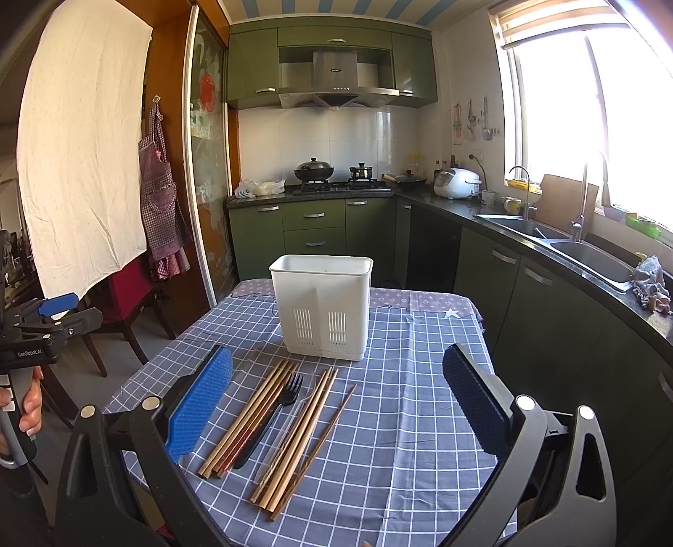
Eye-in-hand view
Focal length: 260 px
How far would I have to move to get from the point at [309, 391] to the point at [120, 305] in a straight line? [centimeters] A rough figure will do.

Approximately 124 cm.

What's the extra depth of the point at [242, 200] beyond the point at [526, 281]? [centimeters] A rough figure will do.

The point at [242, 200] sits 110 cm further back.

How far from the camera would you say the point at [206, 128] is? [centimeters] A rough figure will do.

The point at [206, 128] sits about 131 cm away.

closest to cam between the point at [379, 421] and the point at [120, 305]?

Pretty sure it's the point at [379, 421].

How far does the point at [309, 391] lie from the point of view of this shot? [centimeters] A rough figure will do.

35 cm.

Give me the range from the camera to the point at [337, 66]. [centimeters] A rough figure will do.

Roughly 158 cm.

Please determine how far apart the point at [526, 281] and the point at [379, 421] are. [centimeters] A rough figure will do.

The distance is about 73 cm.

